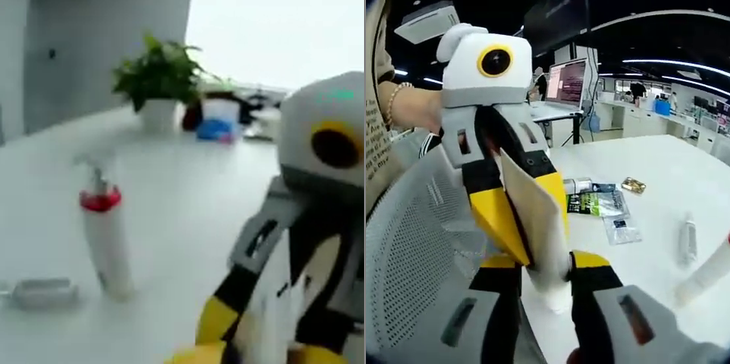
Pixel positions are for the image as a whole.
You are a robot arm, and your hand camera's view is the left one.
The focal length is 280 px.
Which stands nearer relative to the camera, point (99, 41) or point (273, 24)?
point (273, 24)

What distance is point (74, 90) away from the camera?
284.0 cm

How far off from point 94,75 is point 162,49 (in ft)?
6.60

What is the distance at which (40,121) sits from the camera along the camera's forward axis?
10.430 ft

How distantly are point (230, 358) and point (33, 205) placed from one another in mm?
550

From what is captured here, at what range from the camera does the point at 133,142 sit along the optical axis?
3.001 feet

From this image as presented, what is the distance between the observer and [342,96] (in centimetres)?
10.3

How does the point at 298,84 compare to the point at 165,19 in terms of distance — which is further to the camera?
the point at 165,19

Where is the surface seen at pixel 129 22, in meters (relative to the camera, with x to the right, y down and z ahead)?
(-0.572, -1.523, 2.359)

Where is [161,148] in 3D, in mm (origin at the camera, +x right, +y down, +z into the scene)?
(-64, -103, 858)

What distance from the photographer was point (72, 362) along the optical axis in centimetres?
22.4

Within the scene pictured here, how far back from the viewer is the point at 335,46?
1782mm

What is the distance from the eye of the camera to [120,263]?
0.937 feet

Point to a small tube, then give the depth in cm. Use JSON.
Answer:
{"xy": [38, 291], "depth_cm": 28.1}

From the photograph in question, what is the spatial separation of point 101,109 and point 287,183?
9.532 feet

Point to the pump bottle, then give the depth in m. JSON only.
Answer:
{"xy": [105, 240], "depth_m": 0.267}

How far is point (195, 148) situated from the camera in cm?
86.7

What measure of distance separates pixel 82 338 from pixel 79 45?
120.28 inches

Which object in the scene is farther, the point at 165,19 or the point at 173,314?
the point at 165,19
